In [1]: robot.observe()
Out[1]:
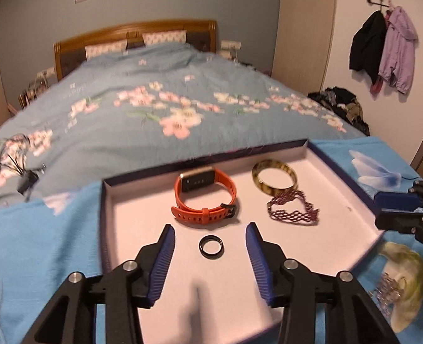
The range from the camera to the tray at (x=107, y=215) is 6.7 in.
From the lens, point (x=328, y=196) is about 8.8 in away.
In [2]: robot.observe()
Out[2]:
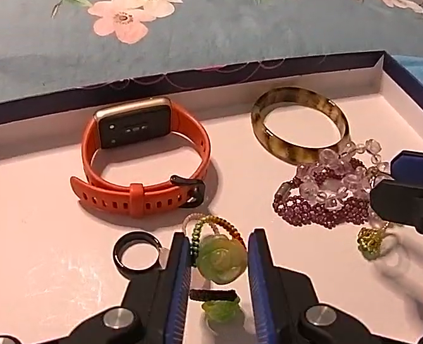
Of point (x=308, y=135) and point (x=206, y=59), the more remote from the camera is point (x=206, y=59).
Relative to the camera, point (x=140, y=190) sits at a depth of 6.7 in.
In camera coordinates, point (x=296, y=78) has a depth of 9.7 in.
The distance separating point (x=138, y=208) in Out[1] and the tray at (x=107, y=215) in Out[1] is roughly 1.4 in.
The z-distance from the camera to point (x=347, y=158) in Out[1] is 11.6 in.
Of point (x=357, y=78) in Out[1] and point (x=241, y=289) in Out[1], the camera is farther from point (x=357, y=78) in Out[1].
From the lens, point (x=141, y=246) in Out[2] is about 6.8 in away.
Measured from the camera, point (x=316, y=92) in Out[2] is 9.7 in away.
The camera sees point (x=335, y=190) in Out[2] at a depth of 7.8 in.
